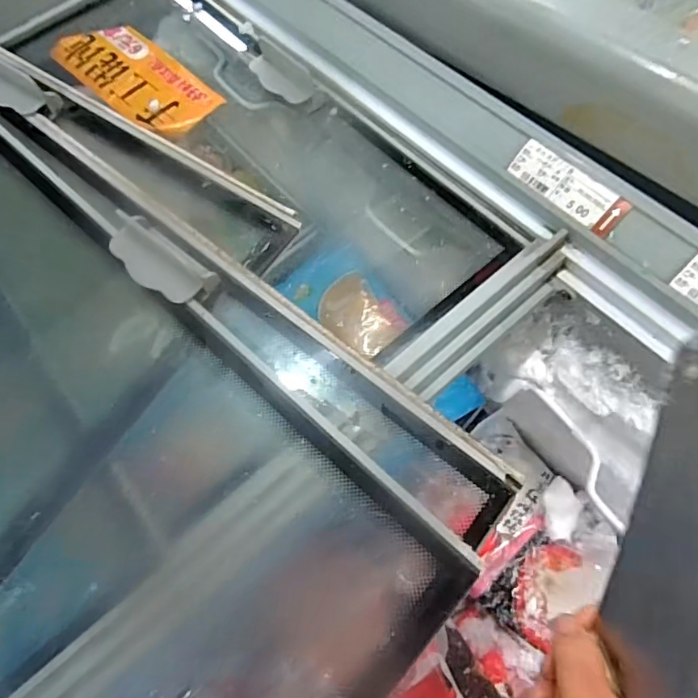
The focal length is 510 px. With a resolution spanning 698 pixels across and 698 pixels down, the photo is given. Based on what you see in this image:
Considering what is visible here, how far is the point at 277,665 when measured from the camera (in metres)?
0.27

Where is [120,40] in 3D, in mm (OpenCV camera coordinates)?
(-231, -311, 512)

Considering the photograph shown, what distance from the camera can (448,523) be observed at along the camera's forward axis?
290mm

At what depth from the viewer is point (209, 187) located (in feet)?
1.27

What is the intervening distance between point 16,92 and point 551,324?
473 millimetres

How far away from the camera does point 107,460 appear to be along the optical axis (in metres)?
0.31

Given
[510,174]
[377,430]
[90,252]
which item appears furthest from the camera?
[510,174]

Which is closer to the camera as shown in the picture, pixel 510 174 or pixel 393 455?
pixel 393 455

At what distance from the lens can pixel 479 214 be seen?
40.4 cm

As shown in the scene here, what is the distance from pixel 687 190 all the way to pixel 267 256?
0.962 feet

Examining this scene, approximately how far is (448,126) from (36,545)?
418mm

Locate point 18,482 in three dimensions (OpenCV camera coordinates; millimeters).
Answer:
(-201, 81, 307)

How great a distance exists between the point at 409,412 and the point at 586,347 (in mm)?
175

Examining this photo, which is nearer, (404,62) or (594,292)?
(594,292)

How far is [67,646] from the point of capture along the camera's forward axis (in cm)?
28.0

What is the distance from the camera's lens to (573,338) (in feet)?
1.32

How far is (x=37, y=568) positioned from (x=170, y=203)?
0.831 feet

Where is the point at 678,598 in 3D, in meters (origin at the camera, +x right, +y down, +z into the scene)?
(0.158, 0.120, 0.244)

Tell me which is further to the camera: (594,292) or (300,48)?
(300,48)

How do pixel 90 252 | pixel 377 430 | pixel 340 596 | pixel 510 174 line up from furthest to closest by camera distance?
pixel 510 174 → pixel 90 252 → pixel 377 430 → pixel 340 596

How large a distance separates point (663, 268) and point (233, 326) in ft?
0.95

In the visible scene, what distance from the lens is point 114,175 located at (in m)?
0.39

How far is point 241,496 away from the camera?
0.31 metres
